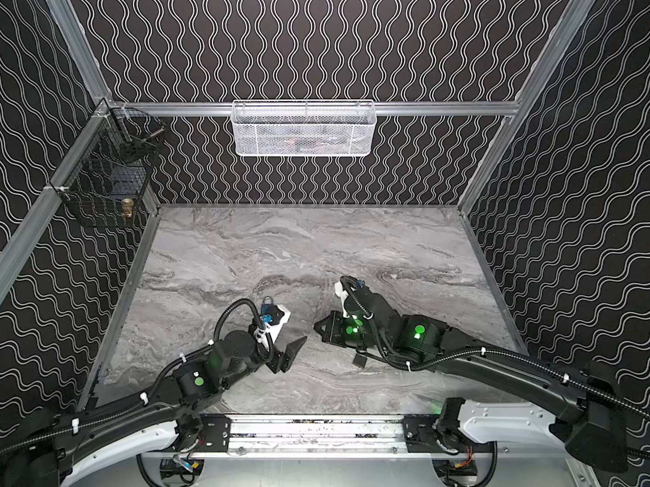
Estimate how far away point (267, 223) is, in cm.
117.9
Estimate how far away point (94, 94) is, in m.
0.889
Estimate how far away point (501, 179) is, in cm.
105.2
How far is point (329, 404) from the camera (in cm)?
80.2
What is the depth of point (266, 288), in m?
1.008
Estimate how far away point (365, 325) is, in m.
0.558
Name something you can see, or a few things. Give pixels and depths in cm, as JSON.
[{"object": "aluminium base rail", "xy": [322, 436], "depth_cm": 76.9}, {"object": "white wire mesh basket", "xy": [282, 123], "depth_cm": 60.5}, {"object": "black wire basket", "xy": [115, 158], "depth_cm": 101.2}]
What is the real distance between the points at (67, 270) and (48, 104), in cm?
38.1
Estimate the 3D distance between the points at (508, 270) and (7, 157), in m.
1.293
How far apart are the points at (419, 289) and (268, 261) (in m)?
0.483
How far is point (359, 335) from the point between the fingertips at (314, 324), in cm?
15.2
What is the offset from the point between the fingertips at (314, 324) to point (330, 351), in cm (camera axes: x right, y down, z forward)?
5.2, 10.8, 13.6
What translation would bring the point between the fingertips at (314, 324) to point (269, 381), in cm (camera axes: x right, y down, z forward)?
-11.0, 17.0, 9.1
